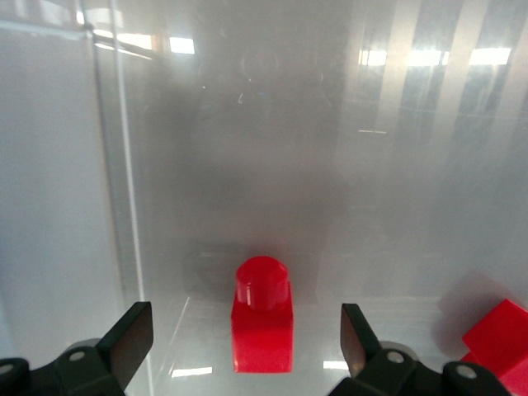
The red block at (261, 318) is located 1.2 cm from the end effector's fingertips.
